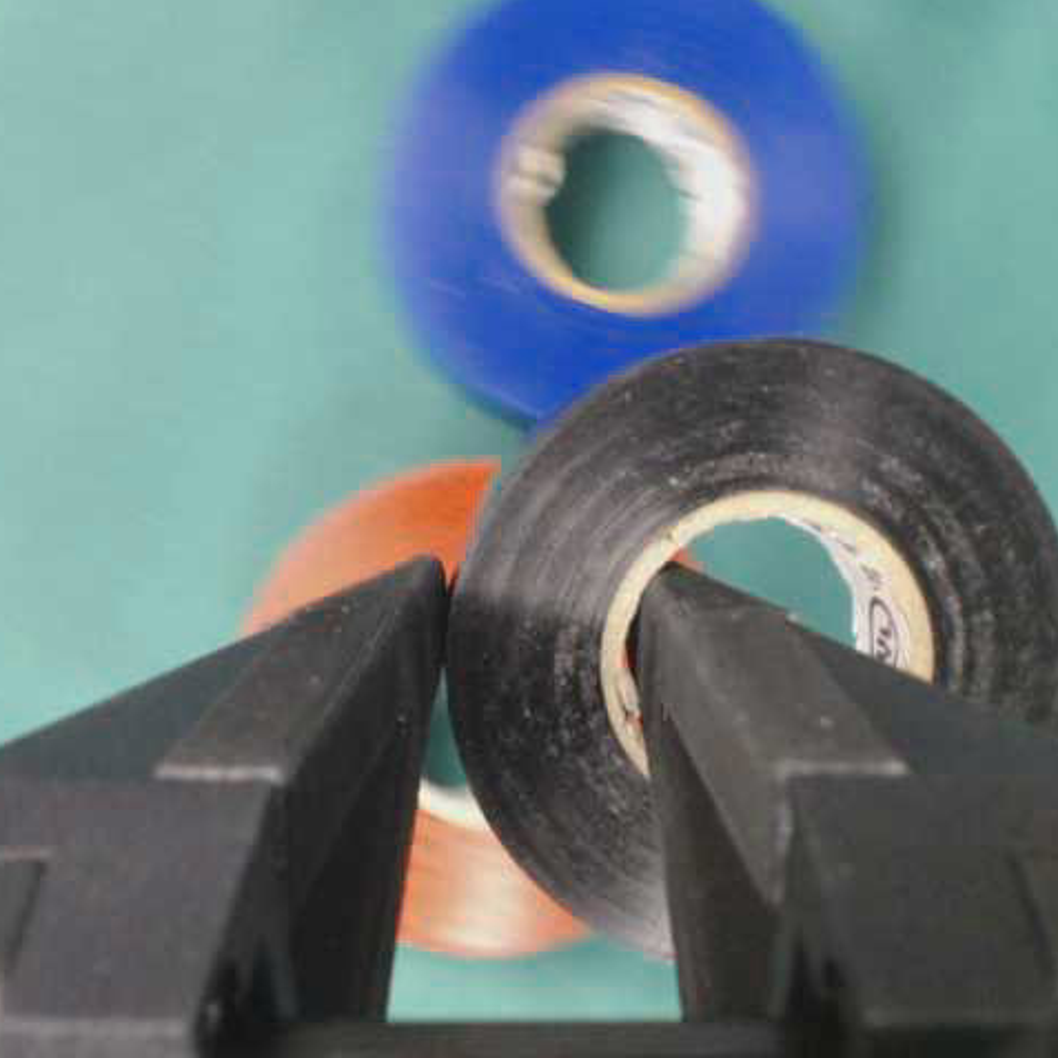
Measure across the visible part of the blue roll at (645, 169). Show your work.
True span ≈ 7.4 cm
Edge pixels: (392, 252), (841, 106)
Apparent span = √((841 - 392)² + (252 - 106)²) = 472 px
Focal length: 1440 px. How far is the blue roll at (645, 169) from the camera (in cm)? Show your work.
Distance = focal length × true span / apparent span = 1440 × 7.4 / 472 = 22.6 cm
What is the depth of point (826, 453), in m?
0.139
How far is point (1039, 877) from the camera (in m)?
0.078
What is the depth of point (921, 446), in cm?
14.0
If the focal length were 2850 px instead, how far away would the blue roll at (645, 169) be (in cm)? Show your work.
Distance = focal length × true span / apparent span = 2850 × 7.4 / 472 = 44.7 cm
